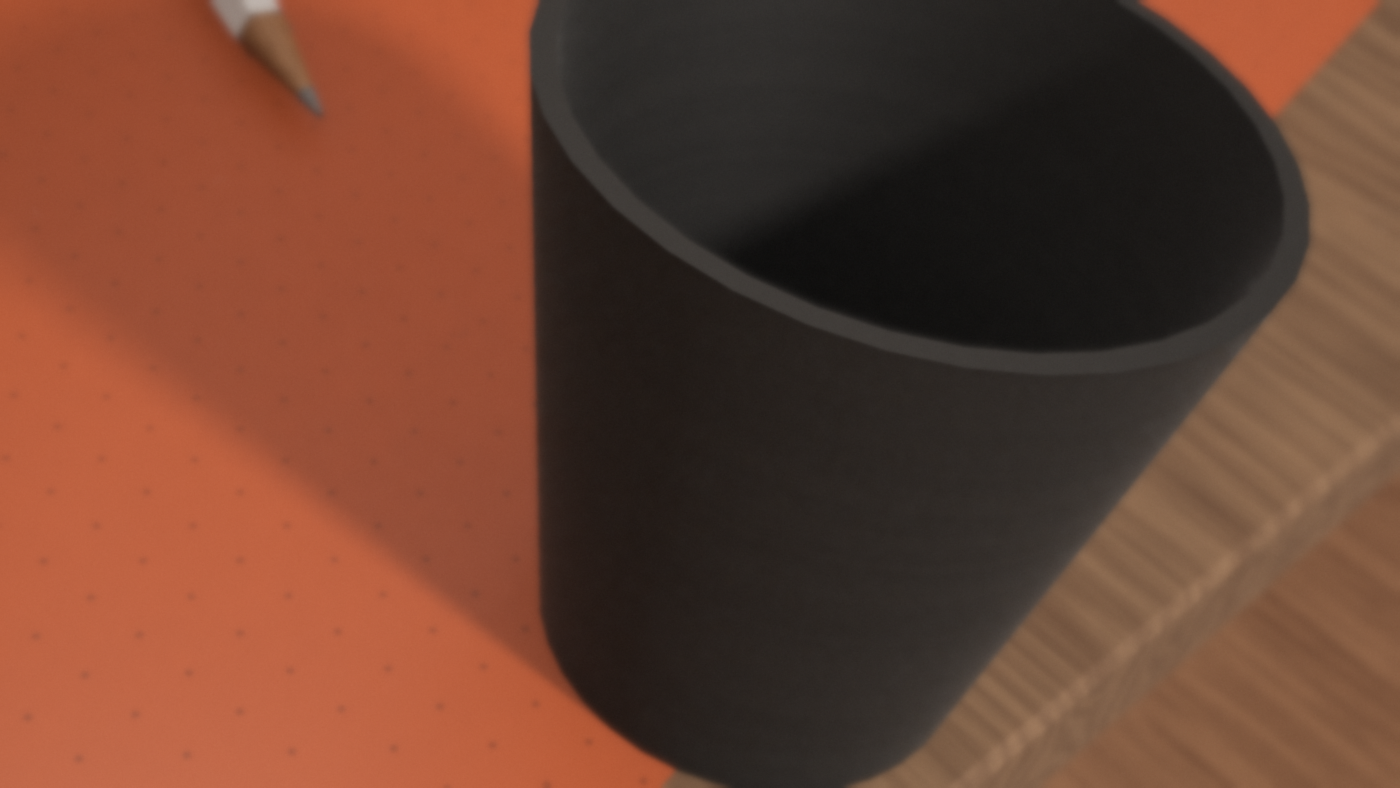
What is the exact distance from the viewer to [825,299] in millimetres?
256

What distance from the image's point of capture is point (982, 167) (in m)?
0.240

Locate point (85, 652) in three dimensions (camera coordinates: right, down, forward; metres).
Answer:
(-0.077, 0.032, 0.227)

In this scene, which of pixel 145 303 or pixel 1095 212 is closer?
pixel 1095 212

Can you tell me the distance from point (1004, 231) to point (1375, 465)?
0.393 feet

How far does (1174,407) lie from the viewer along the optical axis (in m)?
0.182

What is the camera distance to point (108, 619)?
0.231 meters

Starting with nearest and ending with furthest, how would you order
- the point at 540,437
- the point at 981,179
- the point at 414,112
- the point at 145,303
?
the point at 540,437 → the point at 981,179 → the point at 145,303 → the point at 414,112

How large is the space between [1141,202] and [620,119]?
0.065m

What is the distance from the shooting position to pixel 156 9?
0.332 meters

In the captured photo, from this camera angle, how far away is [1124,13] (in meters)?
0.221

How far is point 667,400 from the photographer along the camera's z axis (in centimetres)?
18.2

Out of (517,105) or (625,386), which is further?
(517,105)

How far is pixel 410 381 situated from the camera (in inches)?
10.78

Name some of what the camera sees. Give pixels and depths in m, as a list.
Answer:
- cup [825, 456]: 0.177 m

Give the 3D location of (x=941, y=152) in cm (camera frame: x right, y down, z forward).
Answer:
(3.2, -3.2, 24.1)

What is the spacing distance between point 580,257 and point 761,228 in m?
0.070

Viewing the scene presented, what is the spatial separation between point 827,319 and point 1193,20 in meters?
0.274
